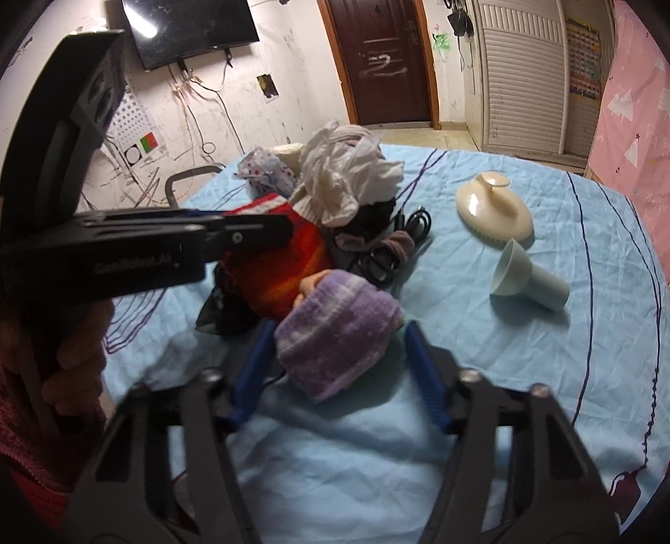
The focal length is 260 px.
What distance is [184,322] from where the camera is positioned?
0.167 metres

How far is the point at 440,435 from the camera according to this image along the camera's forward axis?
8.6cm

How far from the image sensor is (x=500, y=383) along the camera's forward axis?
0.321 feet

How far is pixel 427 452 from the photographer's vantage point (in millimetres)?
83

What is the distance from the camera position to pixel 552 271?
5.09 inches

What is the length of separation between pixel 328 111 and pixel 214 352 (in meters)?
2.681

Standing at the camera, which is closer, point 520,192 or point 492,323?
point 492,323

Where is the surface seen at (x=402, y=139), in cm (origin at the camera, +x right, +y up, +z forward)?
(56.6, 111.3, 207.4)

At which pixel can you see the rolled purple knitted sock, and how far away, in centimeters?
(335, 331), 10.1 centimeters

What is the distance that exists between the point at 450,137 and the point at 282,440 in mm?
2438

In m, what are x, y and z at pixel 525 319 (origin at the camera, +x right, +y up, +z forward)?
(0.105, -0.032, 0.115)

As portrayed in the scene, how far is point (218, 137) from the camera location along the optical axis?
44.15 inches

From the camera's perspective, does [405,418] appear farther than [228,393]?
Yes

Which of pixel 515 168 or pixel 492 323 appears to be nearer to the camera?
pixel 492 323

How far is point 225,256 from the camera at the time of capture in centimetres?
12.5

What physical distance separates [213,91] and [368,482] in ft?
4.973

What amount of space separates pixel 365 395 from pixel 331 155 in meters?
0.137

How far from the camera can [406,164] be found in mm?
251
